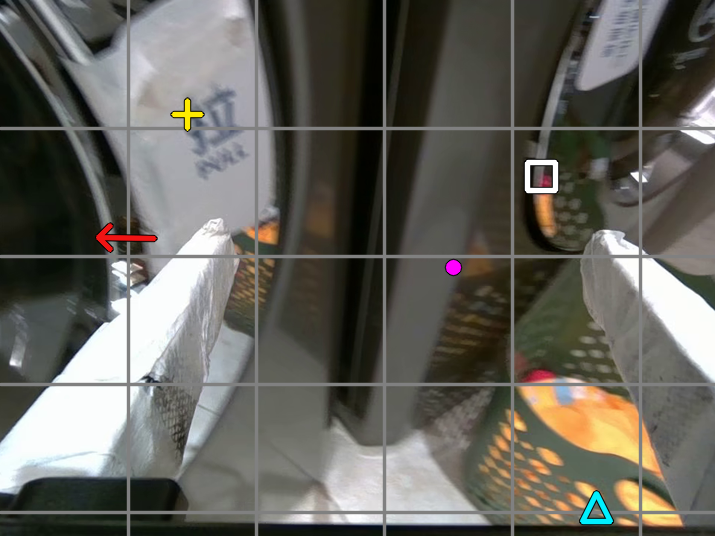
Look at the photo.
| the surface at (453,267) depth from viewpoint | 0.387 m. |
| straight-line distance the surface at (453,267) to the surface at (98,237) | 0.275 m. |
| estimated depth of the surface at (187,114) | 0.158 m. |
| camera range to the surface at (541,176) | 0.340 m. |
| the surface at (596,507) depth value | 0.389 m. |
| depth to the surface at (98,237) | 0.168 m. |
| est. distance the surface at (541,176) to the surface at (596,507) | 0.274 m. |
